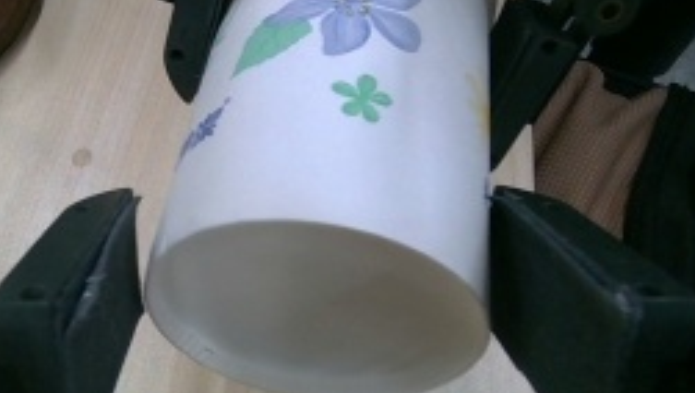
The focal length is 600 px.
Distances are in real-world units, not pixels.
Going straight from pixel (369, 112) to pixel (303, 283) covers 1 inch.
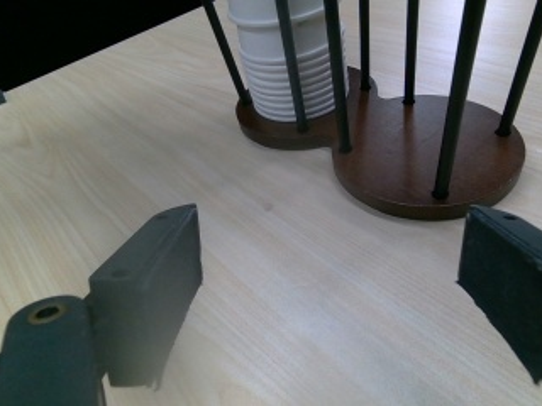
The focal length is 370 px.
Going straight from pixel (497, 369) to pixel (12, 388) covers 6 inches.
